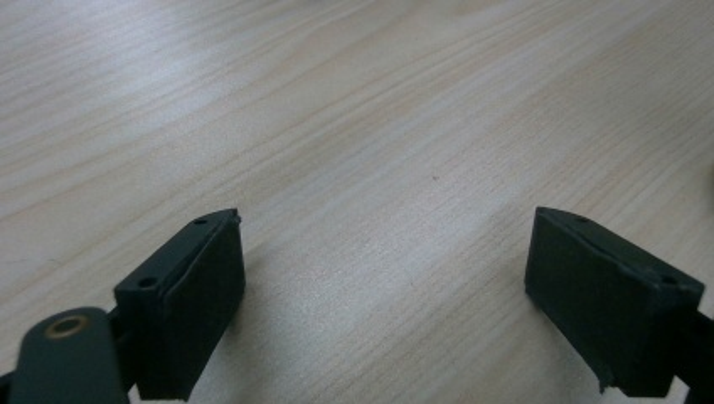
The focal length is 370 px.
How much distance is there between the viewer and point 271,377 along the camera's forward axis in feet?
0.303

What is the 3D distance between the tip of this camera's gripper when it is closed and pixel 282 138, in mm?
49

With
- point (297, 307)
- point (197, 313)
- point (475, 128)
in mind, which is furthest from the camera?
point (475, 128)

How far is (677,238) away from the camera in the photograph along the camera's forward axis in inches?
4.38

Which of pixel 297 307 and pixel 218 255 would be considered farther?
pixel 297 307

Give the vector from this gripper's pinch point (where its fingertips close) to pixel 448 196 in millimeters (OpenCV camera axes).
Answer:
(20, -9, 5)

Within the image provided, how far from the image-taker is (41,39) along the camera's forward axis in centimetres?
15.4

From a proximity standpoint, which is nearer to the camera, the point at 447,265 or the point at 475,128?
the point at 447,265

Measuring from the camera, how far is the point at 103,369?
0.138 ft

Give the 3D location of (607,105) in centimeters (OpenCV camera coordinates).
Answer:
(9.5, -3.7, 13.8)

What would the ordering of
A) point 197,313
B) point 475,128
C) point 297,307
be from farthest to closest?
point 475,128 → point 297,307 → point 197,313

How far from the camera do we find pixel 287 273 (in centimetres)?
10.6

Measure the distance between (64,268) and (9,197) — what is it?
36mm

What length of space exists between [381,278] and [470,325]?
27mm

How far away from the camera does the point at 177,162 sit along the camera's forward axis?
124mm

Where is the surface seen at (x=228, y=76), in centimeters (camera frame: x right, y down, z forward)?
(-5.1, -5.0, 14.4)

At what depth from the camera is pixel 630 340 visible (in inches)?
2.52

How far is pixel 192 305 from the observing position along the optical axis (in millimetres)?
61

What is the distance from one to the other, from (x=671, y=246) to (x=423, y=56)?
0.108 metres

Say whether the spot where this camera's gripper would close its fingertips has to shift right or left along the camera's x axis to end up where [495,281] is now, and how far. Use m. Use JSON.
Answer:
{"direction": "right", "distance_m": 0.030}

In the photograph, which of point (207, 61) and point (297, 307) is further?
point (207, 61)

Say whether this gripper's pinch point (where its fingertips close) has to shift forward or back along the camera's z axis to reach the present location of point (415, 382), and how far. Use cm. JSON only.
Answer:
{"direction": "back", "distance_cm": 2.1}

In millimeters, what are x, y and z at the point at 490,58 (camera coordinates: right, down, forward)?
(55, -60, 150)

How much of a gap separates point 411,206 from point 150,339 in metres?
0.081

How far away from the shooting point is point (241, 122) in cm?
13.3

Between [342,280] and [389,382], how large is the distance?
0.096 feet

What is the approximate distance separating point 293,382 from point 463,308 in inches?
1.93
